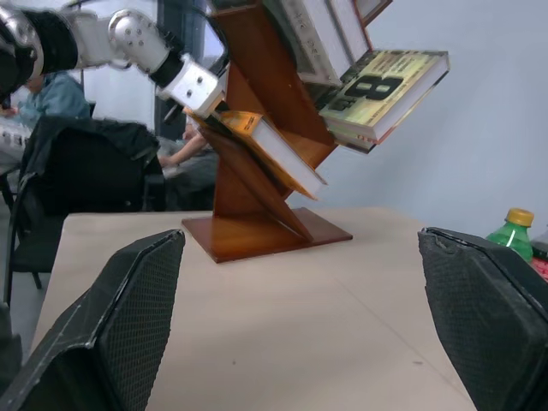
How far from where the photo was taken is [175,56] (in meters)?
0.420

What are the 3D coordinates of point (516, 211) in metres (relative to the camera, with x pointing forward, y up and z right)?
(0.456, -0.008, 0.339)

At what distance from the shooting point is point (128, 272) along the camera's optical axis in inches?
2.79

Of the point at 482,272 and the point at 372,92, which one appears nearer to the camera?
the point at 482,272

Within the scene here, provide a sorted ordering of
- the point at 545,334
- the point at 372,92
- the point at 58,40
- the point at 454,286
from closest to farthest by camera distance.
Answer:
the point at 545,334, the point at 454,286, the point at 58,40, the point at 372,92

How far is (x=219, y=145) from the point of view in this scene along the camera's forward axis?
1.841 ft

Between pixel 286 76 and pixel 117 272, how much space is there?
0.495m

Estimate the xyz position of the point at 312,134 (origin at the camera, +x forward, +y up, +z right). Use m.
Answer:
(0.597, 0.126, 0.076)

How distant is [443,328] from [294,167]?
41.2 cm

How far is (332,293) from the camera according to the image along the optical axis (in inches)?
18.94

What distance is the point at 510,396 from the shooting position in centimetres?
6.2

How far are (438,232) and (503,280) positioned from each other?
2.6cm

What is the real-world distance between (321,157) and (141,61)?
315 millimetres

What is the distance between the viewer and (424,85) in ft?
1.570

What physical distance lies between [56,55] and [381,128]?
407 mm

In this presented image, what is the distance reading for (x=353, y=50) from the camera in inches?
17.12

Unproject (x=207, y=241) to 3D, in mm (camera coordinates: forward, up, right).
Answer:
(576, -63, -105)

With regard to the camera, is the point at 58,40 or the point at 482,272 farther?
the point at 58,40

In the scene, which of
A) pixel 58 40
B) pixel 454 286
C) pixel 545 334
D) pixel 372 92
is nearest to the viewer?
pixel 545 334

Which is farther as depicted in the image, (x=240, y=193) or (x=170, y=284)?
(x=240, y=193)

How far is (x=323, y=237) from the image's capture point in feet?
2.091

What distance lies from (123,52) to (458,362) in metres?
0.444

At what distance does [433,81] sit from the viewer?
0.482 metres
